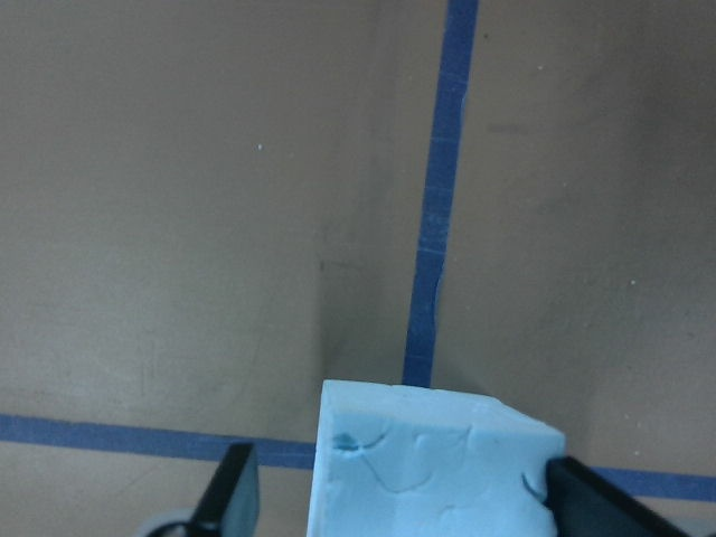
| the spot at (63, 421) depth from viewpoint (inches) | 7.2 |
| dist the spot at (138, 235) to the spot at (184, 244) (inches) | 0.6 |
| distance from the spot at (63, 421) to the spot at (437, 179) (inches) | 6.1 |
